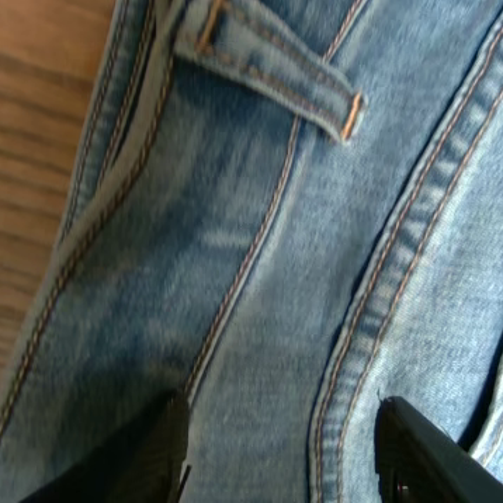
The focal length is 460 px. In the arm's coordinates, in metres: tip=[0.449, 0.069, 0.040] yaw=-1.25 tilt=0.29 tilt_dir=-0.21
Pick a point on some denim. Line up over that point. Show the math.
Denim: pixel (401, 208)
Where the gripper would land: (263, 341)
Gap right in the image ≈ 0.041 m
Gap up in the image ≈ 0.037 m
Image right, in the arm's axes = (cos(yaw), sin(yaw)) = (cos(-1.25), sin(-1.25)) = (0.315, -0.949)
Image up, in the arm's axes = (-sin(yaw), cos(yaw)) = (0.949, 0.315)
Move = gap right × image right + gap up × image up = 0.041 × (0.315, -0.949) + 0.037 × (0.949, 0.315) = (0.048, -0.027) m
New position = tip + move = (0.449, 0.069) + (0.048, -0.027) = (0.497, 0.042) m
Distance to move = √(0.048² + (-0.027)²) = 0.055 m
Lined up already (within 0.02 m)? 0.055 ≥ 0.02, so no
